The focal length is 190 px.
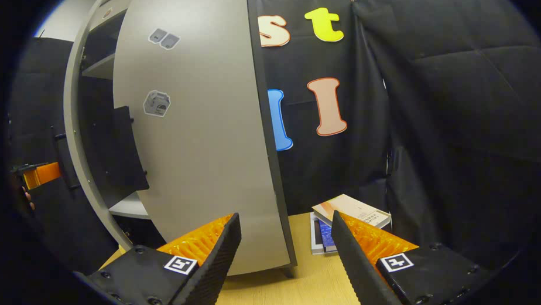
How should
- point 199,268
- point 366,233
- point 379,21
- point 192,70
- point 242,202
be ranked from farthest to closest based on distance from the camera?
point 379,21 > point 242,202 > point 192,70 > point 366,233 > point 199,268

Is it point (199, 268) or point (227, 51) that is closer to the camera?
point (199, 268)

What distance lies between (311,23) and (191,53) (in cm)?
86.9

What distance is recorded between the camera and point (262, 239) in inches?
14.01

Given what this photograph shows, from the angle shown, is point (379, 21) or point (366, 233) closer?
point (366, 233)

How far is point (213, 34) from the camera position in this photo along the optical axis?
23.7 cm

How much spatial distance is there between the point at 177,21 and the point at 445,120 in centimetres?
86.7

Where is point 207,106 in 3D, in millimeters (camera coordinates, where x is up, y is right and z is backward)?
(77, -97, -266)

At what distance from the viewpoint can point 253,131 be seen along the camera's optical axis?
296 mm

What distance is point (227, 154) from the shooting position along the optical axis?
29.2 cm

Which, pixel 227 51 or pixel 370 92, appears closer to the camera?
pixel 227 51

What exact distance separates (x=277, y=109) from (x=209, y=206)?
63.4cm

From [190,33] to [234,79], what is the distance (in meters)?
0.123

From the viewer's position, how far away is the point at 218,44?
0.245 metres

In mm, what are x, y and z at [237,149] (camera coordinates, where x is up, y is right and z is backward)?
(4, -53, -295)

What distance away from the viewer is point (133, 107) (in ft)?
0.731

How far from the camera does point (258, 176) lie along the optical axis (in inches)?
12.42

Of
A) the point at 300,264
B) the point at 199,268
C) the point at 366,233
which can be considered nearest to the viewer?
the point at 199,268

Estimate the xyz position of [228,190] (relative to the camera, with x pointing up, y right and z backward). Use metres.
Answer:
(-0.074, -0.071, -0.307)

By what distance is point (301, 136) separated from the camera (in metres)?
0.882

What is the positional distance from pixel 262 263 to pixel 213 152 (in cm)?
32.3

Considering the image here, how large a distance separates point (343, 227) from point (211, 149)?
0.754ft

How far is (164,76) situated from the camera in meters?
0.231
